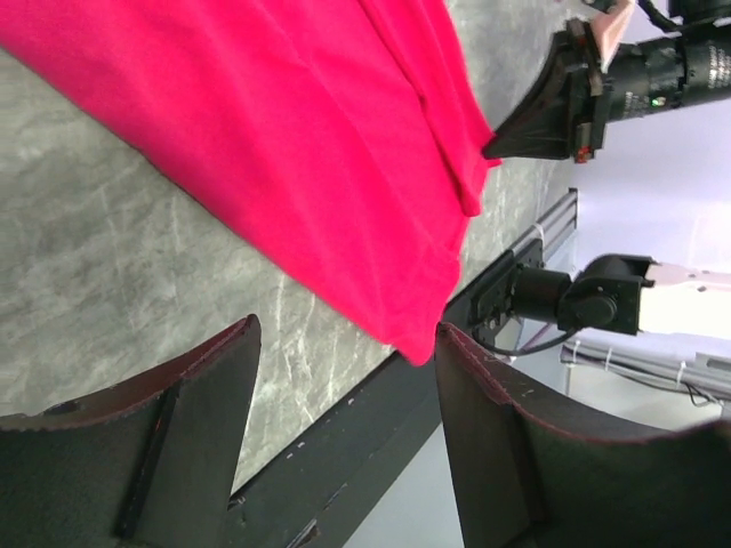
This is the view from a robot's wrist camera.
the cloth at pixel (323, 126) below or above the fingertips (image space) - above
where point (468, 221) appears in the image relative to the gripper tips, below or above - above
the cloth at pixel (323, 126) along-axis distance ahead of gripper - 151 mm
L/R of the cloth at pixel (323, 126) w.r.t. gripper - left
